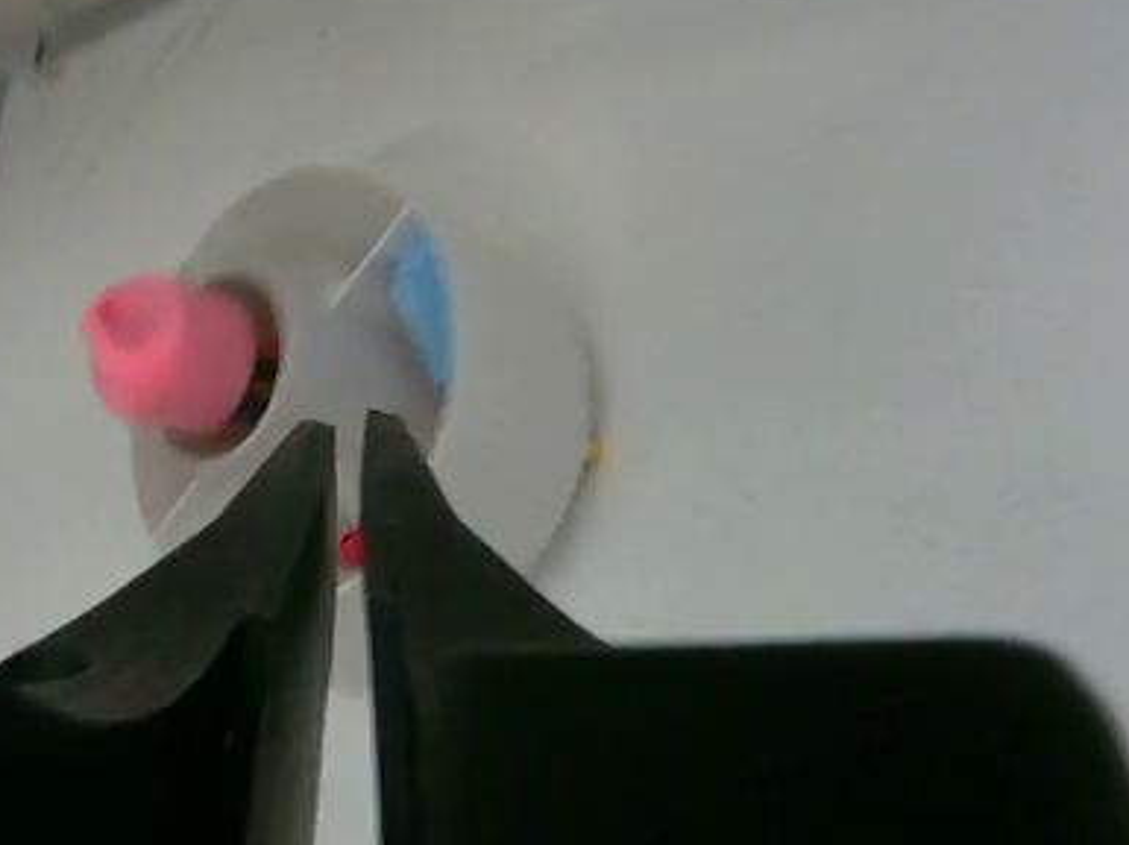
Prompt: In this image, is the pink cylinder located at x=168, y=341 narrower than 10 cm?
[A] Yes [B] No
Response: A

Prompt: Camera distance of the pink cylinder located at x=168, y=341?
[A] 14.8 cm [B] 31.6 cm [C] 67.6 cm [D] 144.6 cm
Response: B

